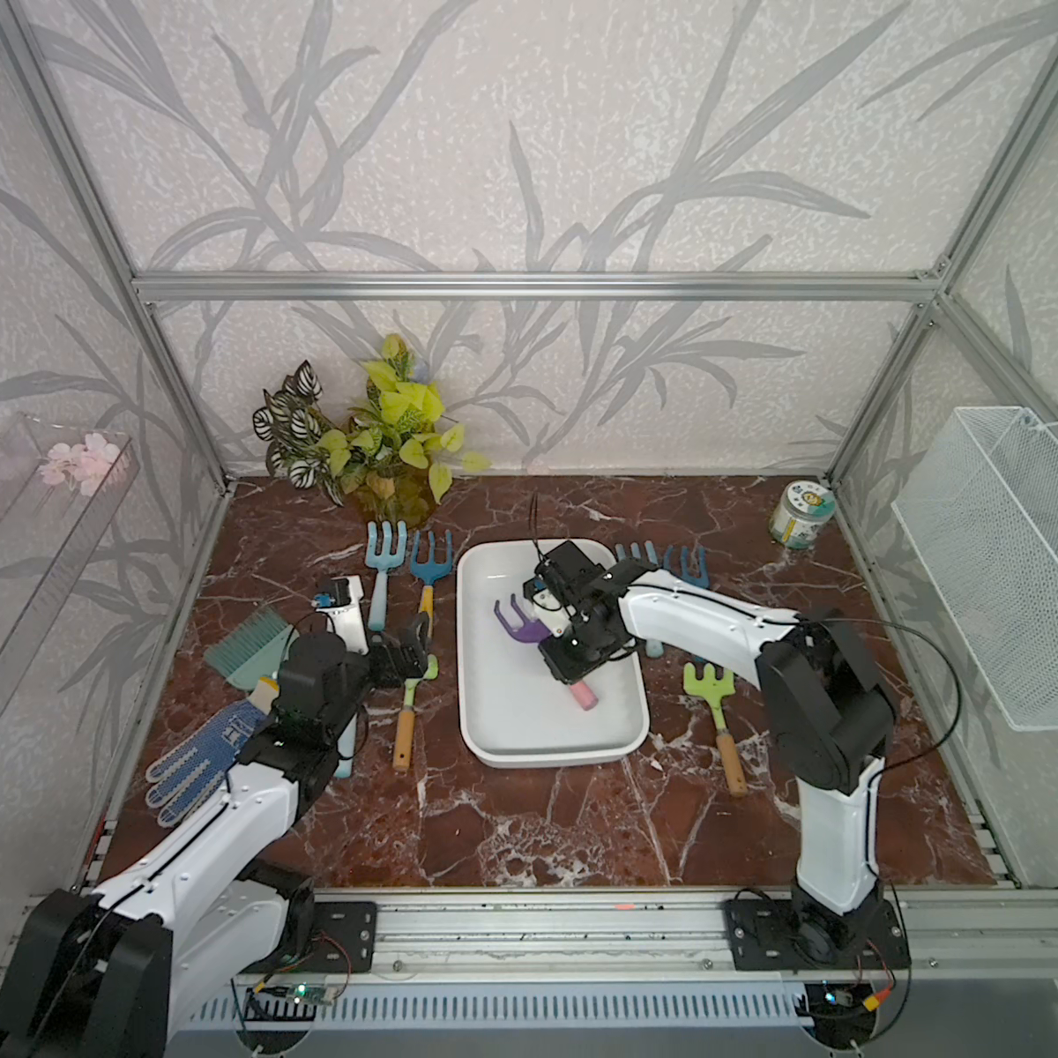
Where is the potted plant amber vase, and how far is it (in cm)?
(387, 453), 102.2 cm
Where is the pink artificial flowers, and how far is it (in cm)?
(85, 465), 78.1 cm
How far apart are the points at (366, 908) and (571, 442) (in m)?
0.818
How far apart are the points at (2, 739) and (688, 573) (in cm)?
96.4
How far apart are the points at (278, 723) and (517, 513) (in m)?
0.620
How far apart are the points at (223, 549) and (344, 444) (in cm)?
32.9
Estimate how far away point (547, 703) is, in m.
0.935
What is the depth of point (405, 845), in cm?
81.7
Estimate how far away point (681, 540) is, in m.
1.136
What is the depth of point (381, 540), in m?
1.126
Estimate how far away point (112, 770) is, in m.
0.930
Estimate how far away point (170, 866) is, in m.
0.475
